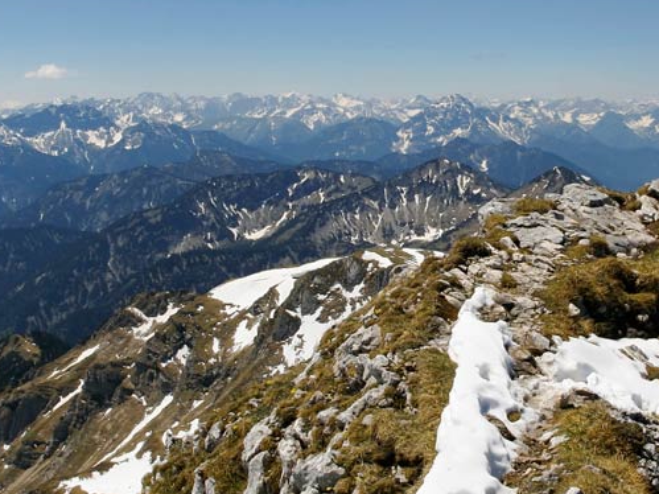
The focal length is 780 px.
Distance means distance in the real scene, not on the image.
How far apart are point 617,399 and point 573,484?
13.1 feet

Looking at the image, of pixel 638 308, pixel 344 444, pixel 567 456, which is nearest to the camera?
pixel 567 456

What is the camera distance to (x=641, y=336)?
19329 mm

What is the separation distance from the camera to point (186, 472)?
21.4 m

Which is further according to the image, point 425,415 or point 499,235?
point 499,235

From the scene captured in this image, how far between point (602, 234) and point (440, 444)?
1380cm

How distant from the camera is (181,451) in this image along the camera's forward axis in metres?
25.5

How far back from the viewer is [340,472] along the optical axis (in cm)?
1378

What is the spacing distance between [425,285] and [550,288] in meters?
3.35

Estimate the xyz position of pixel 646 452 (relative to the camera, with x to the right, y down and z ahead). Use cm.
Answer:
(539, 353, 1255)

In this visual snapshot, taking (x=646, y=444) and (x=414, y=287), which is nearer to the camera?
(x=646, y=444)

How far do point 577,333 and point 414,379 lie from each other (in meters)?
5.04

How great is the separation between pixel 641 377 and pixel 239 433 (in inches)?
392

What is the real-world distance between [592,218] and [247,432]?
13.4 meters

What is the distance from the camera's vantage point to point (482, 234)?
2496cm

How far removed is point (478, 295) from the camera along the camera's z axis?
19.8 meters

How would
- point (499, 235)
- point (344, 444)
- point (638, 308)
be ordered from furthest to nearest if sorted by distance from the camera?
1. point (499, 235)
2. point (638, 308)
3. point (344, 444)

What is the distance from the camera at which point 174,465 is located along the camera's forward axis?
74.4 ft

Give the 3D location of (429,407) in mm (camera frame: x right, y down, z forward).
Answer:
(1897, 3004, 14444)

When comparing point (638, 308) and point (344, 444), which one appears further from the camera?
point (638, 308)

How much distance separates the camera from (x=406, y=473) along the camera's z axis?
12.9m

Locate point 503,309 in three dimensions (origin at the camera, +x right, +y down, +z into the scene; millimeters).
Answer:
(4399, 1589, 19176)

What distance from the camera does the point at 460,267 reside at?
885 inches
